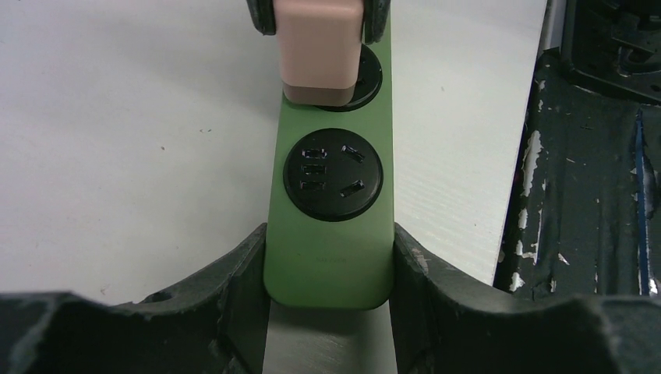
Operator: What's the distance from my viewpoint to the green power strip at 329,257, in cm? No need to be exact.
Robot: 12 centimeters
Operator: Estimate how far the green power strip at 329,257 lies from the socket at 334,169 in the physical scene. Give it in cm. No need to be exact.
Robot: 3 centimeters
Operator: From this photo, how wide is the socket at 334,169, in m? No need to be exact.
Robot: 0.04 meters
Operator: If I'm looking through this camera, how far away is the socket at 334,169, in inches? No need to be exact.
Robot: 5 inches
